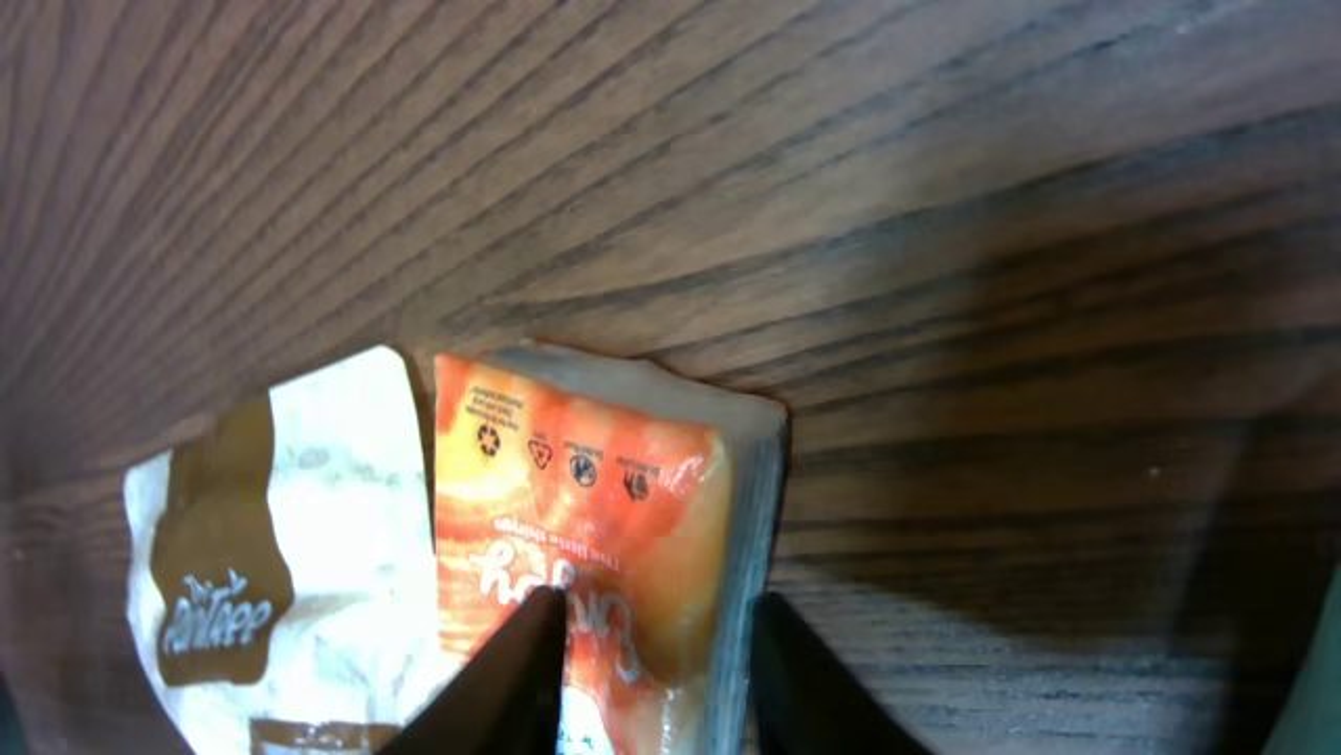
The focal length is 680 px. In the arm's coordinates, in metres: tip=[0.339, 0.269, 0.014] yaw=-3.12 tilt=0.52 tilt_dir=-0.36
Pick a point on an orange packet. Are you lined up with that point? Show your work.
Orange packet: at (598, 493)
Spot straight below the gripper: (663, 624)
Error right in the image ≈ -0.010 m
Error up in the image ≈ 0.018 m
Image right, in the arm's axes = (cos(yaw), sin(yaw)) = (cos(-3.12), sin(-3.12)) = (-1.000, -0.022)
Image up, in the arm's axes = (-sin(yaw), cos(yaw)) = (0.022, -1.000)
Move = error right * image right + error up * image up = -0.010 * (-1.000, -0.022) + 0.018 * (0.022, -1.000) = (0.010, -0.018) m
Target = tip + move = (0.339, 0.269) + (0.010, -0.018) = (0.349, 0.251) m
Length of the move = sqrt(0.010^2 + (-0.018)^2) = 0.021 m
Lined up (within 0.02 m)? 0.021 >= 0.02, so no
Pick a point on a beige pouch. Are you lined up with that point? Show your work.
Beige pouch: at (275, 567)
Spot straight below the gripper: (663, 624)
Error right in the image ≈ -0.102 m
Error up in the image ≈ -0.022 m (measured in the arm's xy plane; from this camera angle, the point appears above the landing spot)
Image right, in the arm's axes = (cos(yaw), sin(yaw)) = (cos(-3.12), sin(-3.12)) = (-1.000, -0.022)
Image up, in the arm's axes = (-sin(yaw), cos(yaw)) = (0.022, -1.000)
Move = error right * image right + error up * image up = -0.102 * (-1.000, -0.022) + (-0.022) * (0.022, -1.000) = (0.102, 0.024) m
Target = tip + move = (0.339, 0.269) + (0.102, 0.024) = (0.441, 0.293) m
Length of the move = sqrt(0.102^2 + 0.024^2) = 0.105 m
Lined up (within 0.02 m)? 0.105 >= 0.02, so no
